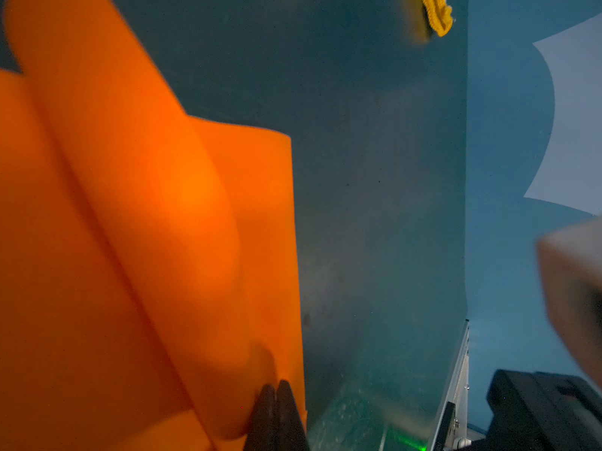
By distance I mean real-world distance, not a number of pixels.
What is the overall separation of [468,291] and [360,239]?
1.609 ft

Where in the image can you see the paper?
[113,234]

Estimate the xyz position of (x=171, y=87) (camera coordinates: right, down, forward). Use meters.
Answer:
(-0.034, -0.034, 0.065)

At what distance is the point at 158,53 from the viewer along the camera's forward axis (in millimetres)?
62

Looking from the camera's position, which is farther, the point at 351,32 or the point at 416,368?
the point at 416,368

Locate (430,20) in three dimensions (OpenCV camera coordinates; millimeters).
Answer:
(111, -167, 242)

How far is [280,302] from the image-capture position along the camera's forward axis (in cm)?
9.2

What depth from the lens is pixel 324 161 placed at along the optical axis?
119 mm

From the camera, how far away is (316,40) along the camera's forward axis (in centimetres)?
11.5

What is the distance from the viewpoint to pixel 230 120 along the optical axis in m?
0.079

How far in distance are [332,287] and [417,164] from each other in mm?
160

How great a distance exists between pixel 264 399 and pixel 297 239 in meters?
0.054

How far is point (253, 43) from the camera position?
86mm

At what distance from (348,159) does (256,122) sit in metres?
0.064

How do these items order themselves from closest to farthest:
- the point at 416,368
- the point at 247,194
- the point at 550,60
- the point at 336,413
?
the point at 247,194, the point at 336,413, the point at 416,368, the point at 550,60

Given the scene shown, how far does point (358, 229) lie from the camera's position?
0.148 m

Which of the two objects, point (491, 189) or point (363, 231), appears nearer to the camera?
point (363, 231)

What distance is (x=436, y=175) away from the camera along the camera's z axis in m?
0.286
